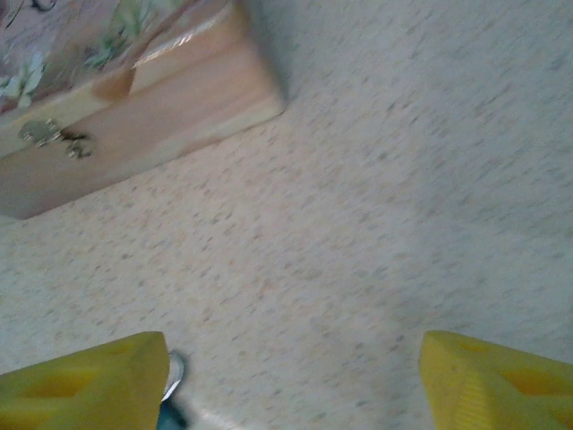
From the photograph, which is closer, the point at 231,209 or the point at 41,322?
the point at 231,209

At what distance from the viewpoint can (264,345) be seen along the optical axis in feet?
0.649

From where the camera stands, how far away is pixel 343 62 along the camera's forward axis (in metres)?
0.225

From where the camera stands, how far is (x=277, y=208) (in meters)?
0.215

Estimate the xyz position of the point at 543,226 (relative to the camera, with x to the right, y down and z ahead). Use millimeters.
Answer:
(126, 4, 172)

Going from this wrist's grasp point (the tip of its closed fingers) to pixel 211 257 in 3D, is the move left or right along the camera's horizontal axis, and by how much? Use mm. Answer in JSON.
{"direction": "left", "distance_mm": 49}

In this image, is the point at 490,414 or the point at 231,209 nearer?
the point at 490,414

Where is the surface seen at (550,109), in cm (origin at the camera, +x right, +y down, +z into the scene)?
(13.9, -5.7, 18.3)

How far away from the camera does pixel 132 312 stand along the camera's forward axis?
228 mm

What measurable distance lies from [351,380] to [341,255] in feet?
0.214

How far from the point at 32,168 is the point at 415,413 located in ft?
0.837

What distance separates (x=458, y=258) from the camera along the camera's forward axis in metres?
0.179

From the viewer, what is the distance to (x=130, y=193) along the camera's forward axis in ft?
0.823

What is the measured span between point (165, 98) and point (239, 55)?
46 millimetres

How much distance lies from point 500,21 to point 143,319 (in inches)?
11.10

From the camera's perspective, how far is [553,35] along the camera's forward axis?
0.627 ft

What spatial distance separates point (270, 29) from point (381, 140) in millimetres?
120

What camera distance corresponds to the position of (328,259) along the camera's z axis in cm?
19.9

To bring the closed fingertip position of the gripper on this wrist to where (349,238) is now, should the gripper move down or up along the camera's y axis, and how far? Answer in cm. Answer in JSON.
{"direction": "up", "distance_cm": 2.3}

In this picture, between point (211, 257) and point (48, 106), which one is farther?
point (211, 257)

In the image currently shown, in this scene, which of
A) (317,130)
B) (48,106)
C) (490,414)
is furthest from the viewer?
(317,130)

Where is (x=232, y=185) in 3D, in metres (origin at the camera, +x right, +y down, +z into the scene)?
(-0.036, -0.021, 0.228)

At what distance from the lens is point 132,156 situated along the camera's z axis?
0.226m

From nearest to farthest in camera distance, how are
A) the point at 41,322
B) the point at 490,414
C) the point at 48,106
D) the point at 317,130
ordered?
the point at 490,414
the point at 48,106
the point at 317,130
the point at 41,322

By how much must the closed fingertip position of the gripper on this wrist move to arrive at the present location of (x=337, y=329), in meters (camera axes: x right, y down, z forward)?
(0.026, 0.025, 0.096)

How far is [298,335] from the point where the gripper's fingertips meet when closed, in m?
0.105

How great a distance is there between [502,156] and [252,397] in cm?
18.8
